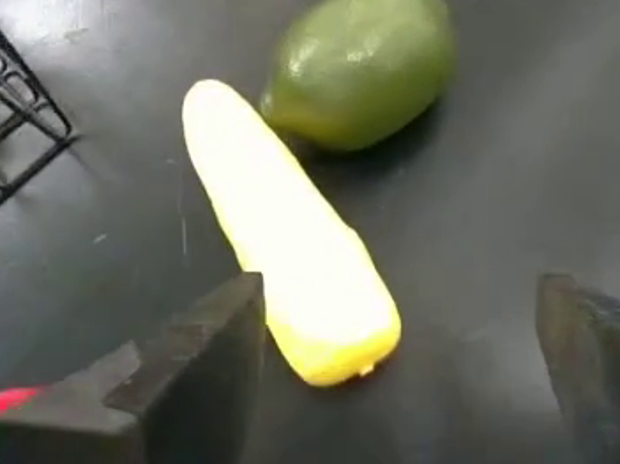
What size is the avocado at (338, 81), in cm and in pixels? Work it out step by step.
Real size ≈ 7.6 cm
Edges: (275, 127), (446, 3)
Apparent size = √((446 − 275)² + (127 − 3)²) = 211 px
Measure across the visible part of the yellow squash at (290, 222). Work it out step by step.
Real size ≈ 3.4 cm
Edges: (233, 251), (330, 203)
Apparent size = √((330 − 233)² + (251 − 203)²) = 108 px
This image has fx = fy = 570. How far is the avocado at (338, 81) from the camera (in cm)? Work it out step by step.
Depth = focal length × real size / apparent size = 570 × 7.6 / 211 = 20.5 cm
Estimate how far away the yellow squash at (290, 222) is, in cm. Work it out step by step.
Depth = focal length × real size / apparent size = 570 × 3.4 / 108 = 17.9 cm
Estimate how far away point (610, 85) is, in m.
0.227
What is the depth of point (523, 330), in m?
0.195
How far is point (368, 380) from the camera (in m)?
0.193
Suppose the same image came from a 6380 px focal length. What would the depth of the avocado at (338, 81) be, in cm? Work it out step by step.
Depth = focal length × real size / apparent size = 6380 × 7.6 / 211 = 229.8 cm
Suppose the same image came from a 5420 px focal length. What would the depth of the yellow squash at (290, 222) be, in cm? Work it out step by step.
Depth = focal length × real size / apparent size = 5420 × 3.4 / 108 = 170.6 cm
